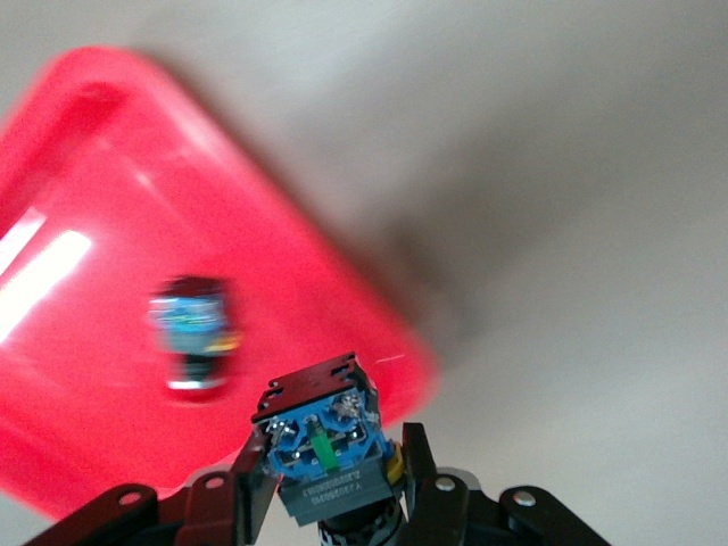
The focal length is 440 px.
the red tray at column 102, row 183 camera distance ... 24.7 centimeters.
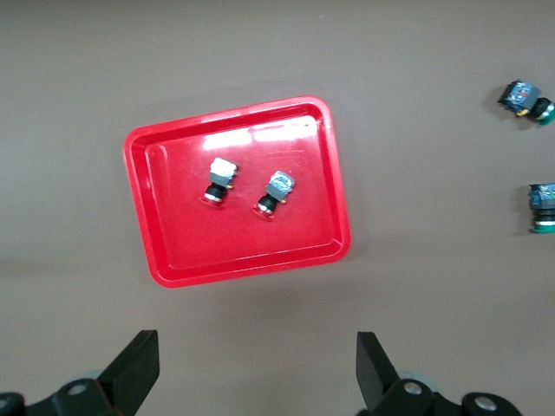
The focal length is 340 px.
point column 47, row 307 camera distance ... 59.1 centimeters.
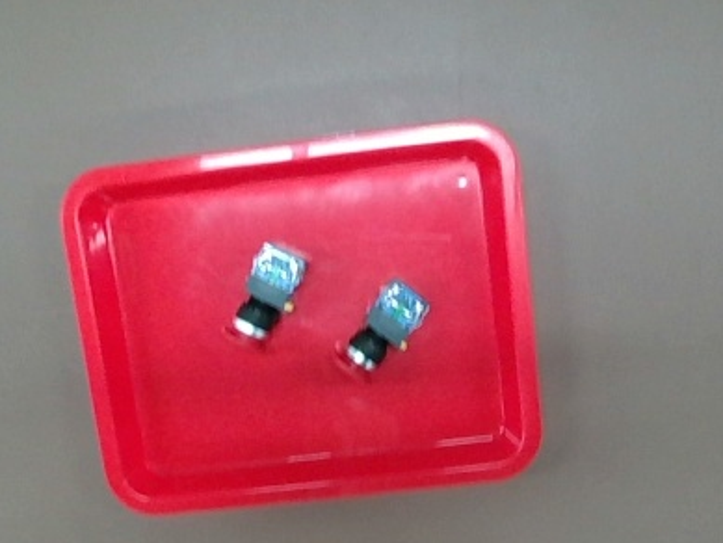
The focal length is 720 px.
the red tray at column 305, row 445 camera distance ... 55.6 centimeters.
